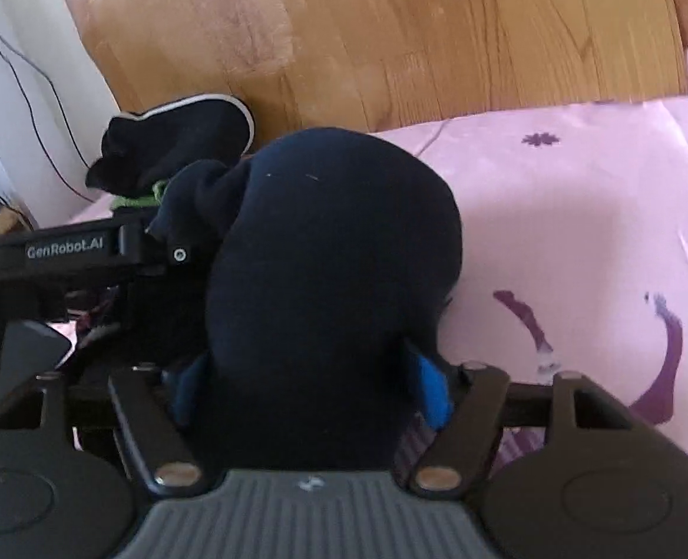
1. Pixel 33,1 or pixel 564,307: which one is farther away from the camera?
Pixel 33,1
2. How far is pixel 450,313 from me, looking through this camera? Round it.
Roughly 23 centimeters
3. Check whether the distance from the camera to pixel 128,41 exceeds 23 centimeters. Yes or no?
Yes
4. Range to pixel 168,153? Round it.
Roughly 46 centimeters
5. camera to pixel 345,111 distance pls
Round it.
Roughly 52 centimeters
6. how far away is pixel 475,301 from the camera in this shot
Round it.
Roughly 23 centimeters
